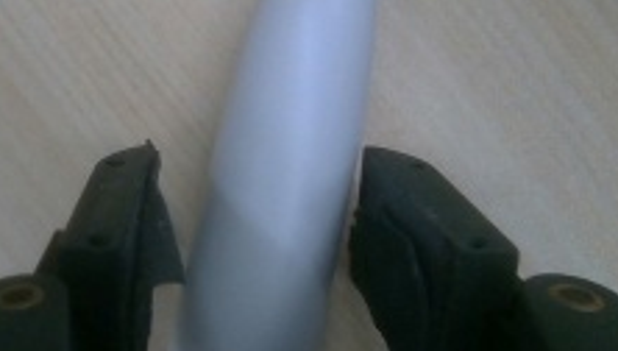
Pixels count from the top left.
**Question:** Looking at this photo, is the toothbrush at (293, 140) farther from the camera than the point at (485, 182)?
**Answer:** No.

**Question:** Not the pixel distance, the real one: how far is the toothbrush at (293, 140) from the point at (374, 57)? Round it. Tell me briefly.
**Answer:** 1 in

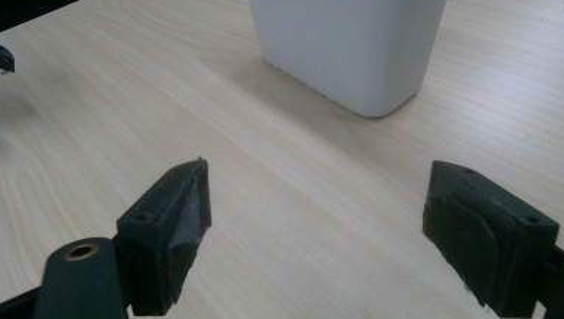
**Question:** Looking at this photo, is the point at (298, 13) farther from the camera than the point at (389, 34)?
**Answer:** Yes.

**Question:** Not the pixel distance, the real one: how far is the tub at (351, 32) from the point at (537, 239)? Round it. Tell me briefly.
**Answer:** 6 in

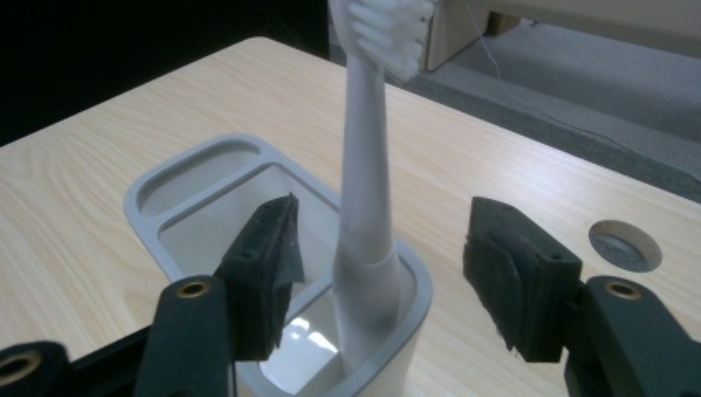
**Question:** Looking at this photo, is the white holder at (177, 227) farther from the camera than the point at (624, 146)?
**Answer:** No.

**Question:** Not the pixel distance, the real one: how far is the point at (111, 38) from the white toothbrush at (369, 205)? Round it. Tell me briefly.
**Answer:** 39 in

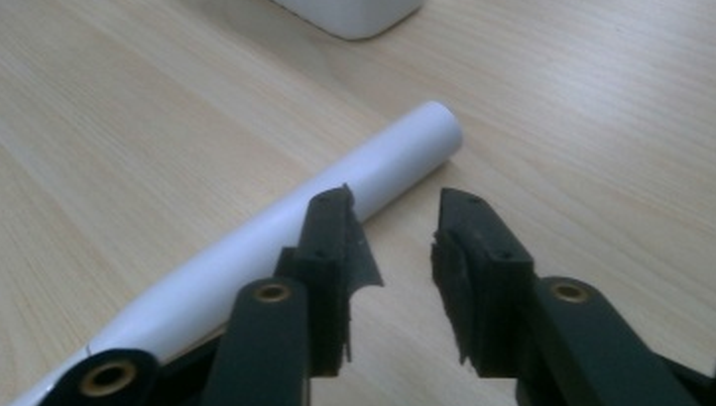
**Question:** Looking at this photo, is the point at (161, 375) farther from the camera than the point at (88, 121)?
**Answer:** No.

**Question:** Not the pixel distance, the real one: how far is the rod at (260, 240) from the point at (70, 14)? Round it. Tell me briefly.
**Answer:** 9 in

